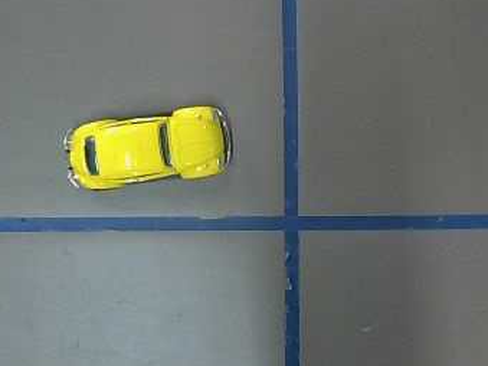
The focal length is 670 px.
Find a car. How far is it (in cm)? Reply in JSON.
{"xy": [186, 143], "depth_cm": 43.8}
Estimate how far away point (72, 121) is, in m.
0.472
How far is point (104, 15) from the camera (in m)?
0.469
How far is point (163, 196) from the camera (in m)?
0.471
